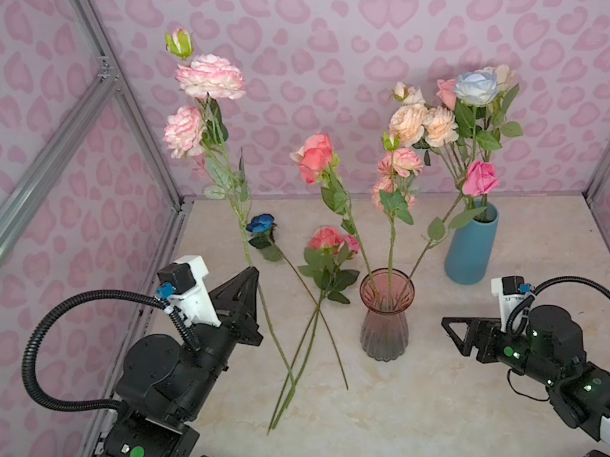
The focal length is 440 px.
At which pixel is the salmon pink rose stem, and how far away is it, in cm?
(316, 158), 70.0 cm
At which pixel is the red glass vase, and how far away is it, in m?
(387, 293), 0.828 m
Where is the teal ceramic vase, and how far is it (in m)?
(470, 251), 1.007 m
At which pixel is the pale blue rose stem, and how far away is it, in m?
(476, 89), 0.731 m
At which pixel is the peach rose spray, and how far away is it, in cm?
(414, 121), 73.3 cm
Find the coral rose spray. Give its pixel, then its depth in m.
(395, 196), 0.699 m
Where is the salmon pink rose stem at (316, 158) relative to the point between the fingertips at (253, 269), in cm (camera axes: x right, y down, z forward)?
8.4, -17.4, 6.9
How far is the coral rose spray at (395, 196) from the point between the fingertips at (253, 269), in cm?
24.8
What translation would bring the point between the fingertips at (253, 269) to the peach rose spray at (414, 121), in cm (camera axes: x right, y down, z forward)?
24.5, -24.1, 10.3
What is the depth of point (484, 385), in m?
0.886
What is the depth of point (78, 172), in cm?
87.4
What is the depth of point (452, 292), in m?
1.028
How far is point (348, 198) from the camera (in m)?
0.728
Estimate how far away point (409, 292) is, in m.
0.792
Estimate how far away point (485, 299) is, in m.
1.020
